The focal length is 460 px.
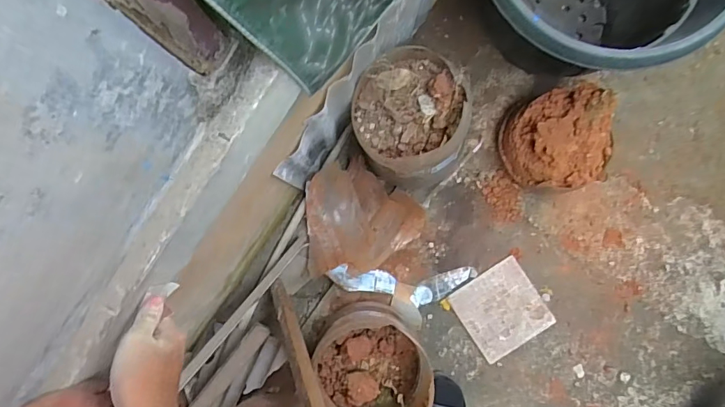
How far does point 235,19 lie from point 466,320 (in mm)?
994

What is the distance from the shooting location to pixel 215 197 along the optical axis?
1.626 ft

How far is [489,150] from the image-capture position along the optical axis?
118.9 centimetres

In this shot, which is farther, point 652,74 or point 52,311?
point 652,74

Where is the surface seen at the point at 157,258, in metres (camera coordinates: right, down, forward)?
(-0.203, 0.054, 0.451)

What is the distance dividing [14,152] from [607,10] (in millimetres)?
1363

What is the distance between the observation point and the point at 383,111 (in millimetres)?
972

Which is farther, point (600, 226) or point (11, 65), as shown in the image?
point (600, 226)

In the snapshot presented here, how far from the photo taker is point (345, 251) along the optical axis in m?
1.139

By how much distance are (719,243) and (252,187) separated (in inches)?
47.00

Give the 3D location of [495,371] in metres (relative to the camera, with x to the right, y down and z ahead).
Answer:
(0.339, 0.428, 1.158)

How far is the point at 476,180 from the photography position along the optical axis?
46.65 inches

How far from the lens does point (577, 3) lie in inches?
48.36

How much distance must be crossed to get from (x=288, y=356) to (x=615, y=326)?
2.719ft

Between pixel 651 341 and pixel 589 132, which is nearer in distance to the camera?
pixel 589 132

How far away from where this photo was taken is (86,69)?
0.268 metres

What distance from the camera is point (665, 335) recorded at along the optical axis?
1.166 m

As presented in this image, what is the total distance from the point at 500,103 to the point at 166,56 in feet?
3.400

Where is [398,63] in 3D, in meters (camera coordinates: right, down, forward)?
(0.078, -0.305, 0.993)

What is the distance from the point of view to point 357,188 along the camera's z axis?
3.849ft

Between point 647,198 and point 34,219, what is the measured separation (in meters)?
1.319

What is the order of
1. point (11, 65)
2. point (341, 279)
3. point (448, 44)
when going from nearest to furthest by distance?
point (11, 65) → point (341, 279) → point (448, 44)

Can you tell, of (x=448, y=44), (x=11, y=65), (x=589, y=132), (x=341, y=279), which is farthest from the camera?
(x=448, y=44)
